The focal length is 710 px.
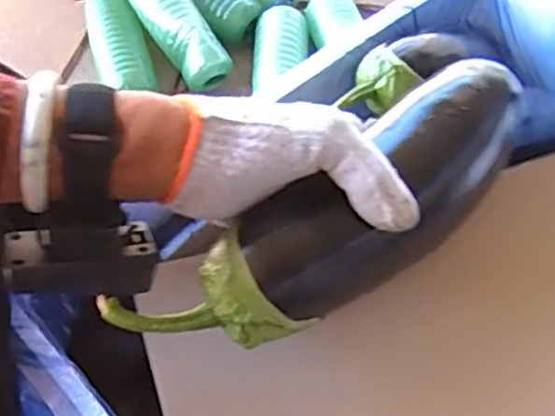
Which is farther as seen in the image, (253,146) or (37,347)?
(37,347)

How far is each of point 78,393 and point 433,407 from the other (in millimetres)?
210

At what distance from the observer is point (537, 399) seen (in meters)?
0.41

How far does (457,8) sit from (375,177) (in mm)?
375

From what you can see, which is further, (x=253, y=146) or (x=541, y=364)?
(x=541, y=364)

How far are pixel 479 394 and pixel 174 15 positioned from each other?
0.71m

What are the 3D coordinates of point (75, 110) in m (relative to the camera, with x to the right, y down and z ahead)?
(-0.091, -0.044, 0.316)

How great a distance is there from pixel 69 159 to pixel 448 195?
200 mm

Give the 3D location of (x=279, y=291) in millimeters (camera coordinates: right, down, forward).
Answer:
(1, 42, 354)

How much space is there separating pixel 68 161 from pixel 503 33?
1.557 feet

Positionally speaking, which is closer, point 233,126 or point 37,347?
point 233,126

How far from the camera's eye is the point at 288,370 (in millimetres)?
395

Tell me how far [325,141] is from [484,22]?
391 mm

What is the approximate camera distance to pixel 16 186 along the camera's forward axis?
12.99 inches

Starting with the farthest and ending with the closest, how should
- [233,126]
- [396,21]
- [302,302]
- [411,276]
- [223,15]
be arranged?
1. [223,15]
2. [396,21]
3. [411,276]
4. [302,302]
5. [233,126]

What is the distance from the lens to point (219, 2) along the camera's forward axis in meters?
0.99

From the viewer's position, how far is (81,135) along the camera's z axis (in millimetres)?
317

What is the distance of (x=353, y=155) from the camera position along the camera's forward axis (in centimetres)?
33.6

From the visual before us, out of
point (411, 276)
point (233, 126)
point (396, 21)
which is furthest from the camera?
point (396, 21)

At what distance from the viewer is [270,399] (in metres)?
0.39

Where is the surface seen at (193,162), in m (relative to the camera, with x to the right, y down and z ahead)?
(-0.039, -0.021, 0.328)

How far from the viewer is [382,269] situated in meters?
0.38

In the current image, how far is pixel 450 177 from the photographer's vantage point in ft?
1.27
